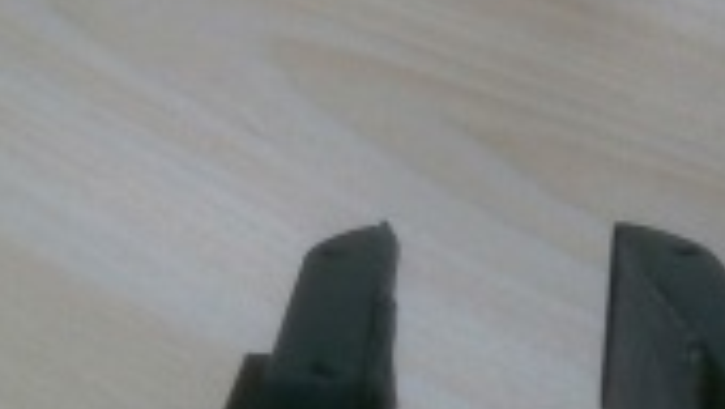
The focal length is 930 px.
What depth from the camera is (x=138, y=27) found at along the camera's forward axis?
0.700ft

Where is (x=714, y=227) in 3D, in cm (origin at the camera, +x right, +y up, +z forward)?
(6.5, -0.4, 16.9)

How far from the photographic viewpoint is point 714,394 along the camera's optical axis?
0.238ft

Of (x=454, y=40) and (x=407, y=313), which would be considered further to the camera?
(x=454, y=40)

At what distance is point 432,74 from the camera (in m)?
0.195

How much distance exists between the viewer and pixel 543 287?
0.169 metres

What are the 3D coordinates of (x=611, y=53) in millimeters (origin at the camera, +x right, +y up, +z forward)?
(52, 31, 190)

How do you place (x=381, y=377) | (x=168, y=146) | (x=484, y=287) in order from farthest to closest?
(x=168, y=146)
(x=484, y=287)
(x=381, y=377)

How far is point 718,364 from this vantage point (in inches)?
2.86

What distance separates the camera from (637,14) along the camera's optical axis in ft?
0.633

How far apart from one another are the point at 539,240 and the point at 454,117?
3.3 centimetres

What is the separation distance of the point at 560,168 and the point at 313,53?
2.35 inches

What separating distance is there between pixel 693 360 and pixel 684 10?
0.441 ft

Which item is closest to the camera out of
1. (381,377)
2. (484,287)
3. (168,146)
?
(381,377)

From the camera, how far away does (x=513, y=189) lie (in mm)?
179

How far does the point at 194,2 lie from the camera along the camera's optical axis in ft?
0.703

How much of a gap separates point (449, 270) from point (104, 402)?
6.9 cm

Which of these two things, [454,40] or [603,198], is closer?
[603,198]

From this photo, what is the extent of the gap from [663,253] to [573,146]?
0.296 feet

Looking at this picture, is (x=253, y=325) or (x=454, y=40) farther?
(x=454, y=40)

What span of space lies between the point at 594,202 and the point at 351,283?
0.312 ft

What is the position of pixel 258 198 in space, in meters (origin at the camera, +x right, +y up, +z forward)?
(-0.021, 0.001, 0.188)

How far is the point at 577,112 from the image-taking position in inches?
7.27
